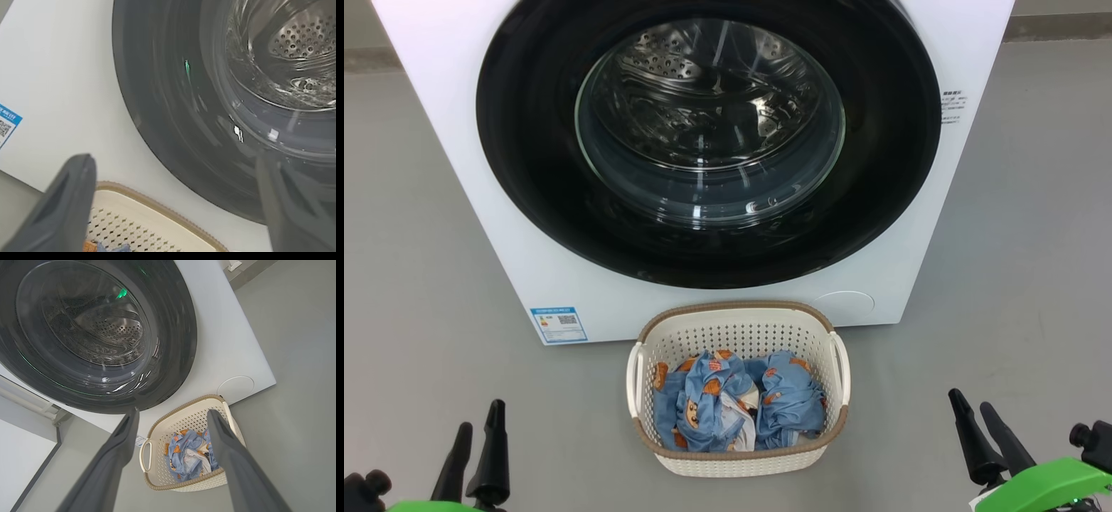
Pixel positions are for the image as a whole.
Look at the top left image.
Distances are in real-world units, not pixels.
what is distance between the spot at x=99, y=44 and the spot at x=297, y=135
0.264 m
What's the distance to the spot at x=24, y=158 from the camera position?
0.548 m
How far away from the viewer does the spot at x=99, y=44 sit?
0.430 m
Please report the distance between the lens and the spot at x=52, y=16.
0.415 m
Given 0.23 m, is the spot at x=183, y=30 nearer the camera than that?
no
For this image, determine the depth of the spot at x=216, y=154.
0.475 m
